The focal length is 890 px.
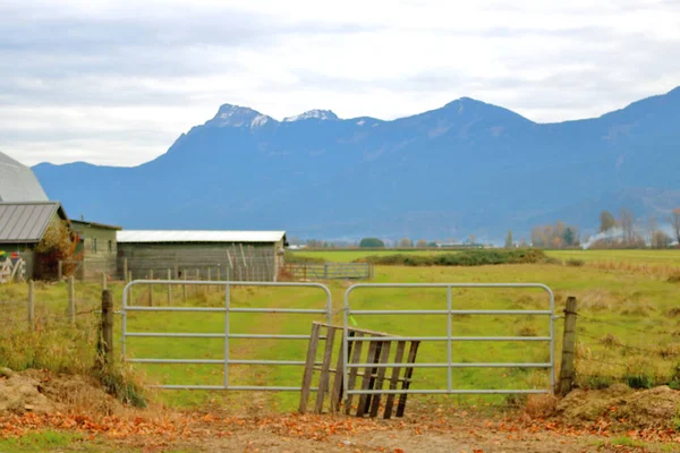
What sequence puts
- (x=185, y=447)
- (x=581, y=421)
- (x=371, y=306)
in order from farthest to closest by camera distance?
(x=371, y=306) → (x=581, y=421) → (x=185, y=447)

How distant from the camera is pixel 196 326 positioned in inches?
975

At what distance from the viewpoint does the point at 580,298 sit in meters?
35.5

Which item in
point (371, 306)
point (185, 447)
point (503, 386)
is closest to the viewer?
point (185, 447)

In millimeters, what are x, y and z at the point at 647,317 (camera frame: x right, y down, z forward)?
(9633, 2856, 28016)

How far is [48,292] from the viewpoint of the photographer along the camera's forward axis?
3366 cm

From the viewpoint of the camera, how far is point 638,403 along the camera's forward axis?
11.5 m

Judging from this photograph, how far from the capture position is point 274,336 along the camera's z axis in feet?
42.6

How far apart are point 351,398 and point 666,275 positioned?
136 ft

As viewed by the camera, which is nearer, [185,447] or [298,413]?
[185,447]

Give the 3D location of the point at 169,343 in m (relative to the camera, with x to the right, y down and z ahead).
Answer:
(-3.98, 2.74, 20.91)

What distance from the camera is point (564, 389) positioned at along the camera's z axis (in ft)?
42.9

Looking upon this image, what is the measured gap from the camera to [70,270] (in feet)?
148

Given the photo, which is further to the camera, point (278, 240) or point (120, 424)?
point (278, 240)

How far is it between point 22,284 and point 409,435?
30.0 metres

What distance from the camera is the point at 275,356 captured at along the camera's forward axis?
19.7 metres

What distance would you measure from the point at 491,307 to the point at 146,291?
42.1 ft

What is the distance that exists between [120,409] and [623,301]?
1023 inches

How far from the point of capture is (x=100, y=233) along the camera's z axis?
52594 millimetres

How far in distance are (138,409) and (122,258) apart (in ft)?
149

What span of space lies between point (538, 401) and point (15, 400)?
280 inches

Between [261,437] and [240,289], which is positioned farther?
[240,289]

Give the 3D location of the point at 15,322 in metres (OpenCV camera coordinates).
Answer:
(-5.54, 1.63, 15.26)
